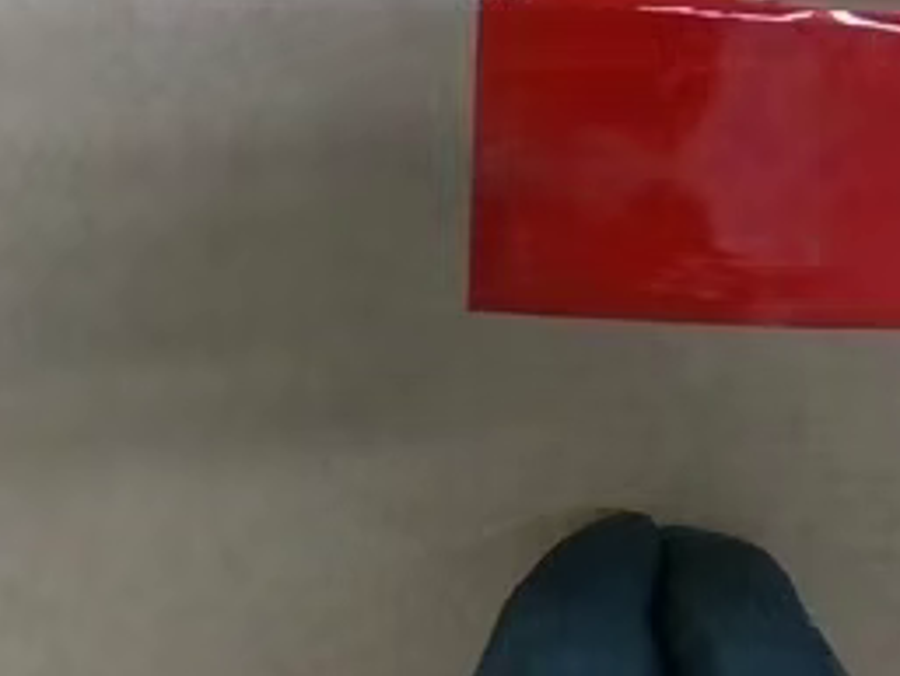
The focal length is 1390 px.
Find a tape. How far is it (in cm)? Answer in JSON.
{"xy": [821, 162], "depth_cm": 9.3}
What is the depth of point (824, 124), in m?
0.092
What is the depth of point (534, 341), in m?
0.097
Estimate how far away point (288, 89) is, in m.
0.091
